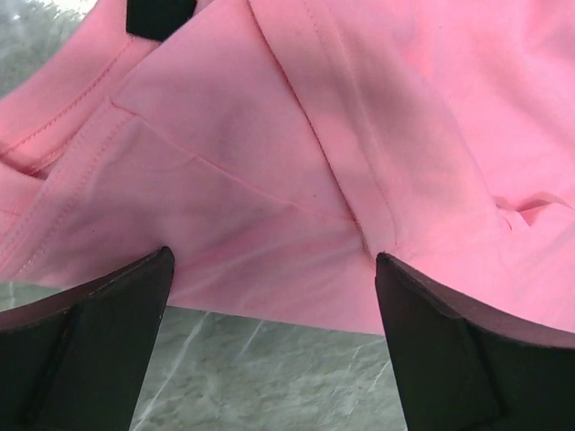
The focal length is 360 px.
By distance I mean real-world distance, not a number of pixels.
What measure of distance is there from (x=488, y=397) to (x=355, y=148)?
11.4 cm

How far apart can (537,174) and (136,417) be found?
0.266 meters

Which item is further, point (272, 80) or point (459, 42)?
point (459, 42)

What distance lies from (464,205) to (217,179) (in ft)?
0.405

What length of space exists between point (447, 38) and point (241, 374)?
196 mm

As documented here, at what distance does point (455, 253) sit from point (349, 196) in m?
0.077

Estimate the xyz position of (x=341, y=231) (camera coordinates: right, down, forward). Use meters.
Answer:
(0.027, 0.008, 0.177)

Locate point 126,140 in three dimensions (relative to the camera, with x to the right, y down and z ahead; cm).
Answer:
(-5.8, -2.7, 12.7)

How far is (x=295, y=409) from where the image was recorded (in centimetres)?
22.0

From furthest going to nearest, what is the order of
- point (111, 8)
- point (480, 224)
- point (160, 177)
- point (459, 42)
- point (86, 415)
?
point (480, 224)
point (459, 42)
point (160, 177)
point (111, 8)
point (86, 415)

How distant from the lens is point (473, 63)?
17.2cm

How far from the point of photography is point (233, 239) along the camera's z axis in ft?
0.524

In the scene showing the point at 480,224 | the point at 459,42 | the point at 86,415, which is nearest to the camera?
the point at 86,415

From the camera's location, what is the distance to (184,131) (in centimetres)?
13.5

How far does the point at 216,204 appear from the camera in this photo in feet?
0.490

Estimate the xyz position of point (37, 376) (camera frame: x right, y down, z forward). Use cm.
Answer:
(-5.0, 3.3, 7.1)

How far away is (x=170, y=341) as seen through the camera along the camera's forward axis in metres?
0.169

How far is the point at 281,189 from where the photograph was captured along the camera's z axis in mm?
158

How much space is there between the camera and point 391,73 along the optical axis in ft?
0.475

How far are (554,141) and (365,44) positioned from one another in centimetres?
15.2

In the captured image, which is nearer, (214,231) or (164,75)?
(164,75)

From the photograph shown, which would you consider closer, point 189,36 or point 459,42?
point 189,36

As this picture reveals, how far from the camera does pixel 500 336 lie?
66mm
